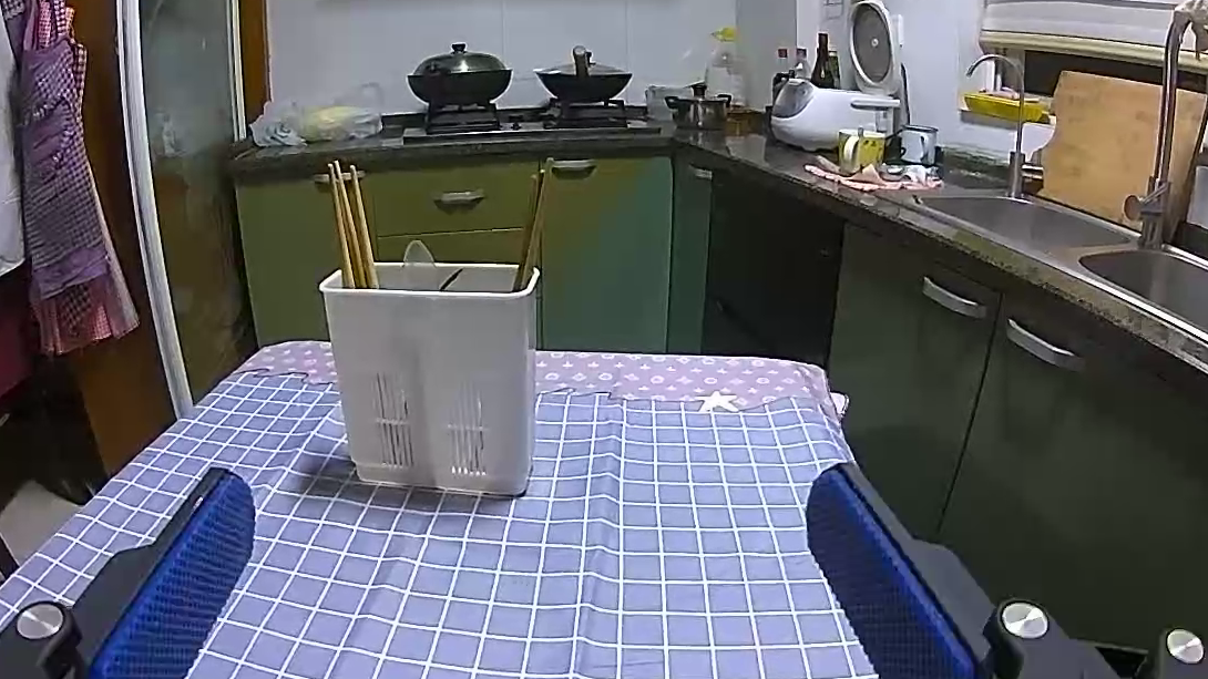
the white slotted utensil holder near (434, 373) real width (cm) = 14
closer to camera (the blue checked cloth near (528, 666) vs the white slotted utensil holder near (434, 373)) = blue checked cloth
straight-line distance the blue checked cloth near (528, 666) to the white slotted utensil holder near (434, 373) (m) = 0.20
